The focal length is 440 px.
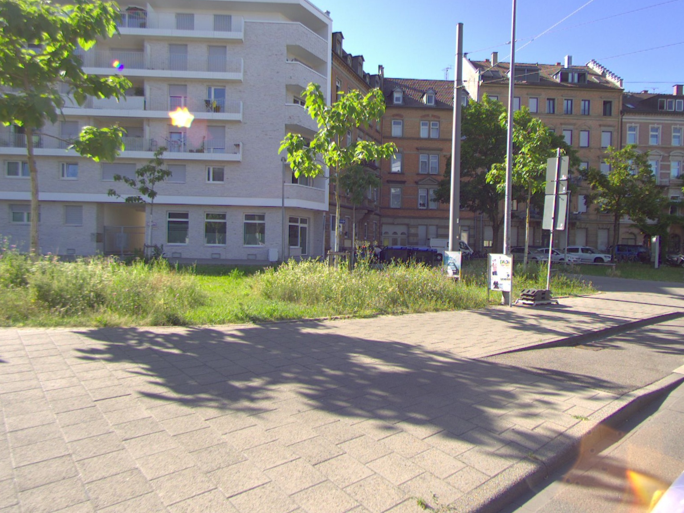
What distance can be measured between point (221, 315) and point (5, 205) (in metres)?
33.0

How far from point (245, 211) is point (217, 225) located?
17.8 feet

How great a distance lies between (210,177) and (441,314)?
1039 inches

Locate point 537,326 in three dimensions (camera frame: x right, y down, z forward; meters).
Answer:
(3.61, 1.25, 8.17)

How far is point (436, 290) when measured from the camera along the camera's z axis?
34.1ft

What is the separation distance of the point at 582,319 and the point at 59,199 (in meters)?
33.7

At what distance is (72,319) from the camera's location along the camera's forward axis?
21.8 feet

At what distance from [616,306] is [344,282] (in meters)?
7.34

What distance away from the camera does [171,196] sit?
31409mm

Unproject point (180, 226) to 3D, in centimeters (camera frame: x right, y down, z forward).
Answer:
(-1181, -208, 3225)

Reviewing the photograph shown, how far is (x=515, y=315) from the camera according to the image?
9268 millimetres

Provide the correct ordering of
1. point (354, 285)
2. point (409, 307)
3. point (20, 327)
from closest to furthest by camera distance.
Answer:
point (20, 327)
point (409, 307)
point (354, 285)

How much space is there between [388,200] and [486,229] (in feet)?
36.0

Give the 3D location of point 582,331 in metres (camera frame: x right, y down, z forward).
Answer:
(4.43, 1.32, 8.14)

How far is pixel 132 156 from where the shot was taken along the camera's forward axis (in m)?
30.9

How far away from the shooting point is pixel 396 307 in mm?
9270

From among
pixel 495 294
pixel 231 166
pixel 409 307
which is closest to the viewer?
pixel 409 307

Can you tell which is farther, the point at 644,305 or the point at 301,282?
the point at 644,305

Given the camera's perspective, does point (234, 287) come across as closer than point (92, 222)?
Yes

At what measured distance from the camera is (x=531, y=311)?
988 centimetres

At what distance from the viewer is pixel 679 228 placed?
159 feet

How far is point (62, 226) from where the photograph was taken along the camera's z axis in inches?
1255

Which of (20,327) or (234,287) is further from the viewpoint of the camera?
(234,287)
